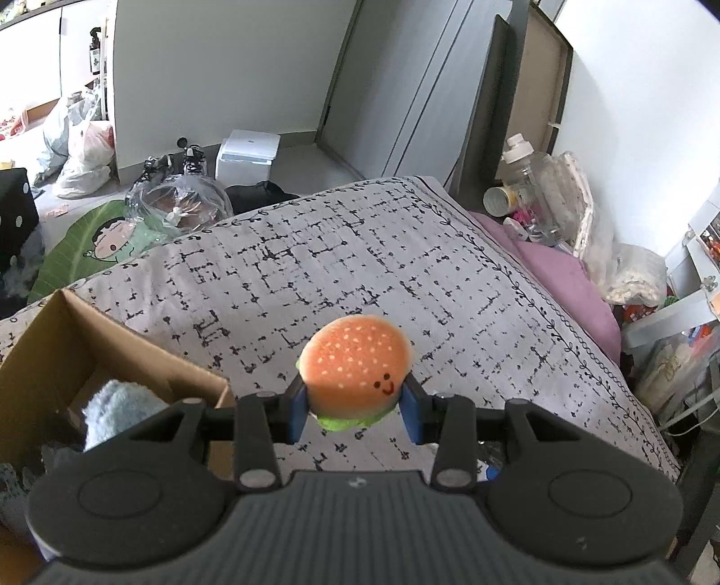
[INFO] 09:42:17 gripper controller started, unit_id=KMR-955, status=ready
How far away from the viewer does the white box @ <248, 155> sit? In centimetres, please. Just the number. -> 101.8
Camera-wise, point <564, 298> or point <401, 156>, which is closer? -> point <564, 298>
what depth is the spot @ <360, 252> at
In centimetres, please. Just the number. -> 37.9
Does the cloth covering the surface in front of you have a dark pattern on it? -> Yes, it does.
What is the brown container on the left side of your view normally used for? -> It is normally used for storing or shipping things.
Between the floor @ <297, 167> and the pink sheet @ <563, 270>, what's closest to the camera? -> pink sheet
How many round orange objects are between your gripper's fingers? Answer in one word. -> One
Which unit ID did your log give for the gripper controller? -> The log gave the unit ID as KMR-955.
